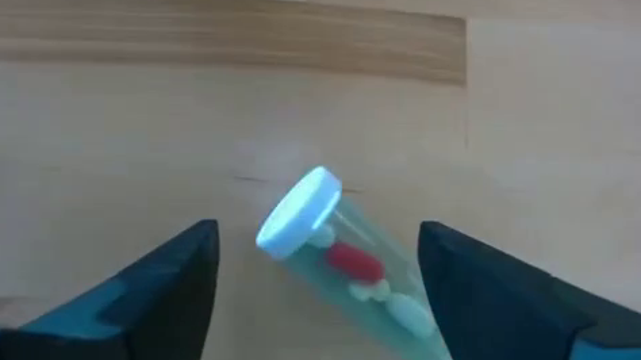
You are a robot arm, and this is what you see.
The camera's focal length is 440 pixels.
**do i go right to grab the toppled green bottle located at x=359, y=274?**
Yes.

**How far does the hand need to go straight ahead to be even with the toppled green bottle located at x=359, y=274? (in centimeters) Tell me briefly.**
Around 1.0 centimetres forward.

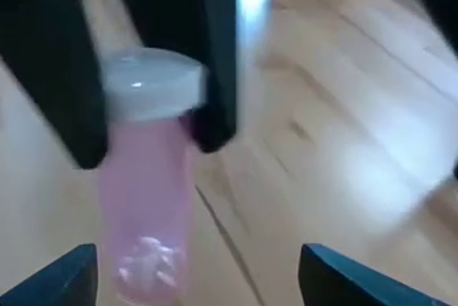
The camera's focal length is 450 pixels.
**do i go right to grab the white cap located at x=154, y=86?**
No.

